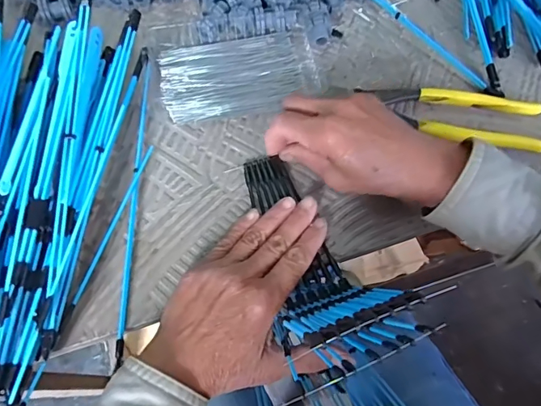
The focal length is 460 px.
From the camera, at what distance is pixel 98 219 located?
1.179 feet

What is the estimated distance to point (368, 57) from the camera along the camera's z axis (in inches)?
16.81

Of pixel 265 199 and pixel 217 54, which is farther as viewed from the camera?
pixel 217 54

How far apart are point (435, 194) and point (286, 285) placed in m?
0.12

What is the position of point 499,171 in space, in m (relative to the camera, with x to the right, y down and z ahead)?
(0.154, -0.022, 0.311)

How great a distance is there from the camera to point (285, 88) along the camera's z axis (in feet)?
1.34

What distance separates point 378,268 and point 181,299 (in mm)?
722

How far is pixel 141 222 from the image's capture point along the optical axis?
14.13 inches

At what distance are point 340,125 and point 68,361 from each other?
97.6 centimetres

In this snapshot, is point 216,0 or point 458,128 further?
point 216,0

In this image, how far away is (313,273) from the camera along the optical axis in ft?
1.13

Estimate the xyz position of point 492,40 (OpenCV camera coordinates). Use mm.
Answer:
(201, -147, 417)

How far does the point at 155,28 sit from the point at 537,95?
0.35m

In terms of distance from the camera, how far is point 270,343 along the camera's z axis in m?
0.31

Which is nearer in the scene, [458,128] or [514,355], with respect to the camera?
[458,128]

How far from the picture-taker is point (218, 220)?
1.188ft

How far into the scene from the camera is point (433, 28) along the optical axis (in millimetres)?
443

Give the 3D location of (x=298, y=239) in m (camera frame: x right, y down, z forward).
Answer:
(0.021, 0.027, 0.340)

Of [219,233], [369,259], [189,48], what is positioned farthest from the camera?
[369,259]

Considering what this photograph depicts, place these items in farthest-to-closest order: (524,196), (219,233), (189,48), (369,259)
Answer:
1. (369,259)
2. (189,48)
3. (219,233)
4. (524,196)

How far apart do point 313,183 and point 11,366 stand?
0.802 feet

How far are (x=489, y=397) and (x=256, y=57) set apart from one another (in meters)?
0.96

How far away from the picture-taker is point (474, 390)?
1032 millimetres
